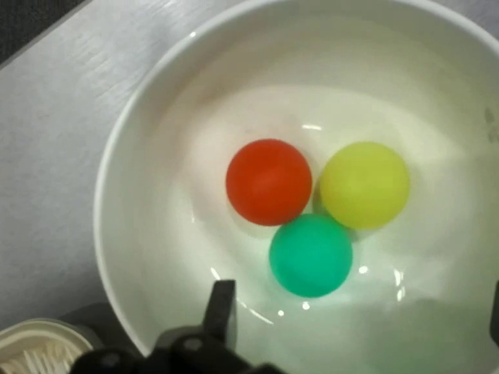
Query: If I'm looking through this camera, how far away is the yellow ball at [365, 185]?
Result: 20.9 centimetres
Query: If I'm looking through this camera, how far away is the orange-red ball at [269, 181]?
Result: 20.9 centimetres
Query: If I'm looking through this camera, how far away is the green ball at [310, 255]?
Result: 21.6 centimetres
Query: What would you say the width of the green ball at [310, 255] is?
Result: 3.9 centimetres
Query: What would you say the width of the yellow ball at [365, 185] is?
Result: 4.1 centimetres
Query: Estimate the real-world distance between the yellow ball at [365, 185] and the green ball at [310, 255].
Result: 4.0 centimetres
